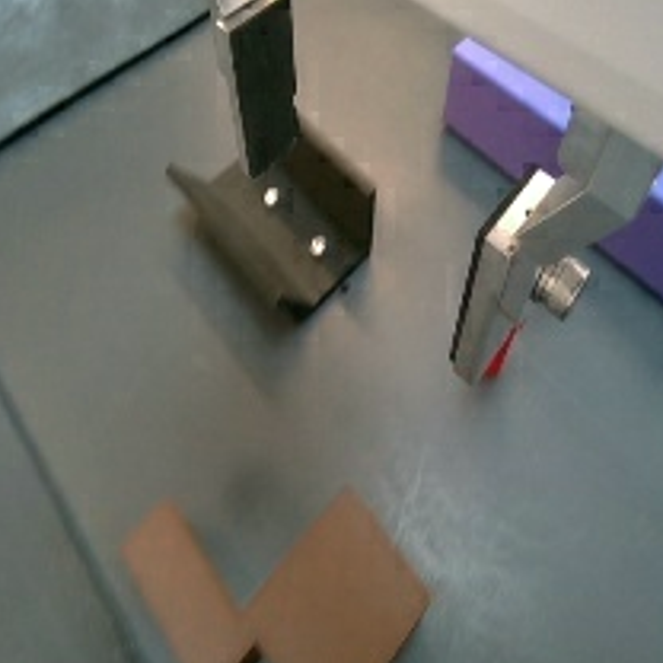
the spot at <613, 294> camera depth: 344 millimeters
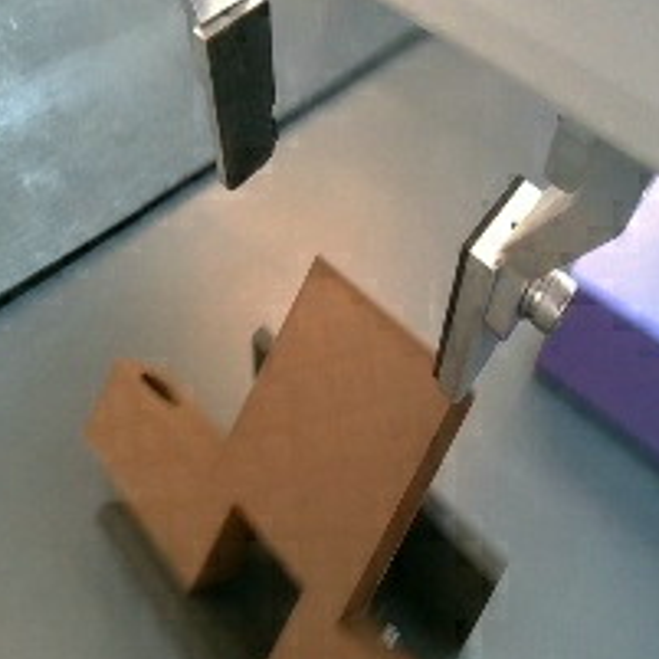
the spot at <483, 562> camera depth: 170 millimeters
